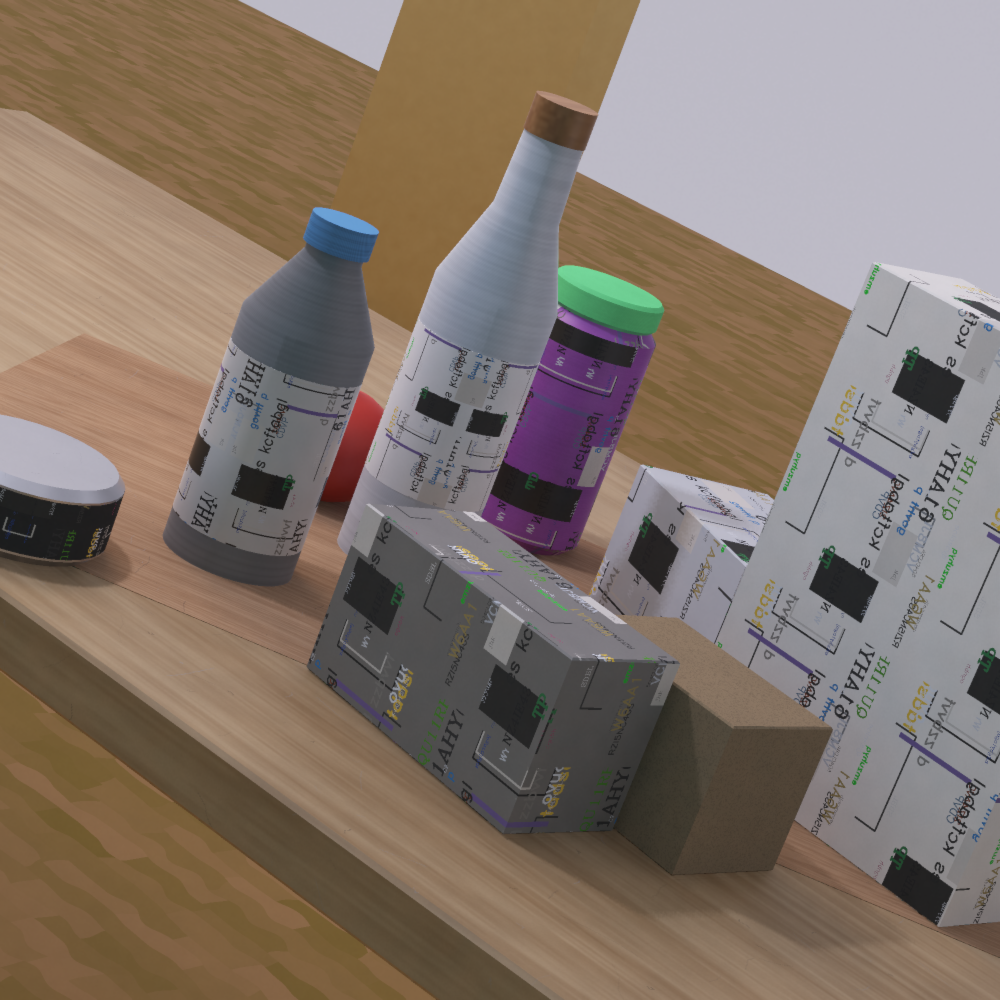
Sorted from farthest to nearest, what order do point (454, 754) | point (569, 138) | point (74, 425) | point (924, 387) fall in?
1. point (74, 425)
2. point (569, 138)
3. point (924, 387)
4. point (454, 754)

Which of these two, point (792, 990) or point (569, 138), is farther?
point (569, 138)

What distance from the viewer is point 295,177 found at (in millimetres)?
5338

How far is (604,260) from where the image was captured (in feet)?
18.646

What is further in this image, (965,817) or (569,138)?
(569,138)

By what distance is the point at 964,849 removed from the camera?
108.9 centimetres

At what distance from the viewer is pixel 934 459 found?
3.642 ft

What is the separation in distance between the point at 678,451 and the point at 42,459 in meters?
3.277

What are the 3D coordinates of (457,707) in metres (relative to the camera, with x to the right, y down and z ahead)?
(-0.016, 0.080, 1.048)

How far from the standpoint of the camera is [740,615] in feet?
3.866

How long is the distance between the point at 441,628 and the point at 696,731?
10.7 cm

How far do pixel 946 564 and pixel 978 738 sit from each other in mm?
72

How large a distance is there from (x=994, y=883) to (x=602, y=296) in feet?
1.226

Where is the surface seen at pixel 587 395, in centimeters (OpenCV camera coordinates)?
(4.3, -5.2, 134.5)

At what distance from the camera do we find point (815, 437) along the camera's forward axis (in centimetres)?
115.5

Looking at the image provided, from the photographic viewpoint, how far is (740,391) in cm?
496.1

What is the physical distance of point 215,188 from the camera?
16.336 ft
